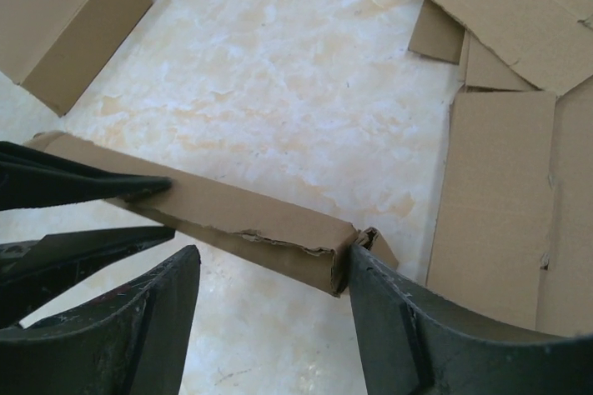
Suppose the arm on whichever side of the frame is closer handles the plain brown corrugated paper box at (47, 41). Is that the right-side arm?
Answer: No
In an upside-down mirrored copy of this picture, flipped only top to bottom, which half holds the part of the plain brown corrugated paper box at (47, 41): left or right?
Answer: Left
